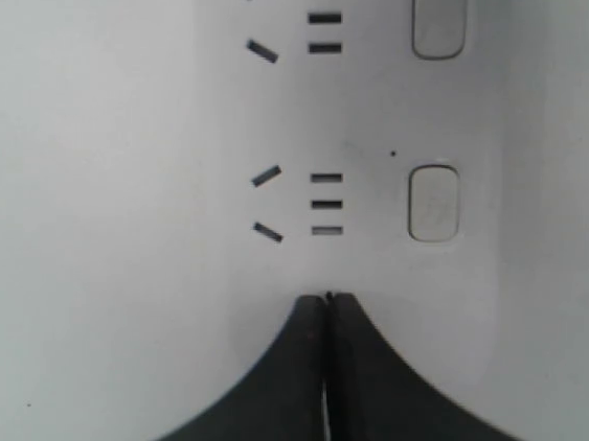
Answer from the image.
Up or down, in the image from the gripper's camera, to point the fingers at the outlet seen at (304, 204)? Answer: In this camera frame, the fingers aim at the outlet seen at (304, 204) once they move up.
Is the outlet seen at (304, 204) beyond where the jaws end up after a 29 millimeters advance along their pointing direction? Answer yes or no. Answer: No.
How much left-right adjustment before the fingers are lined up with the outlet seen at (304, 204) (mm)? Answer: The TCP must translate sideways to align with the outlet seen at (304, 204), by 6 millimeters left.
